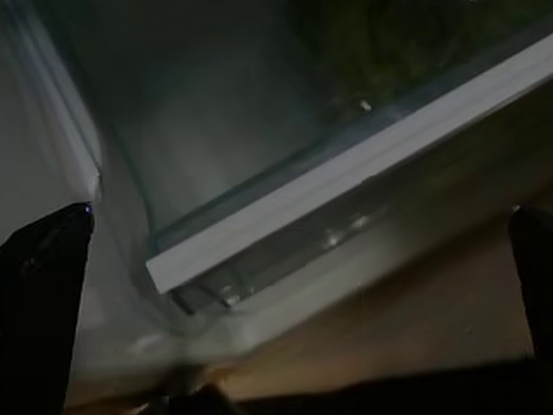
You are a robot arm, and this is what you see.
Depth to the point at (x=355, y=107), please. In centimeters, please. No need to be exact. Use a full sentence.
The distance from the camera to the point at (x=355, y=107) comes out to 41 centimeters.
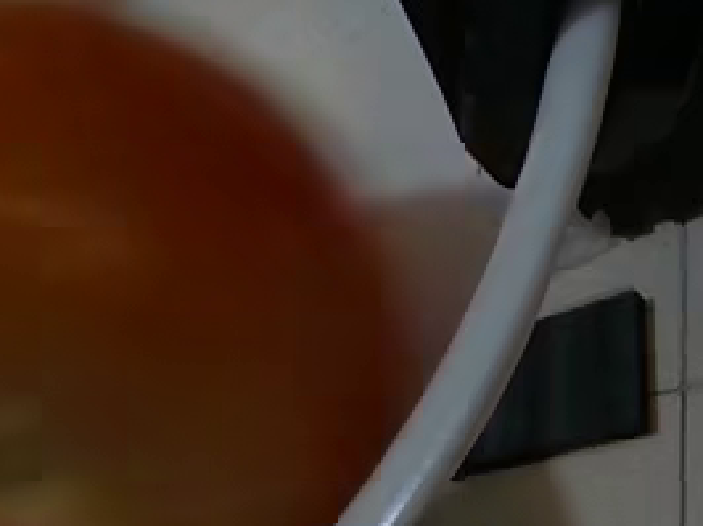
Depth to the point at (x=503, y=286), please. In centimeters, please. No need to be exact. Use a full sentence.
The distance from the camera to the point at (x=503, y=286) comes out to 7 centimeters.
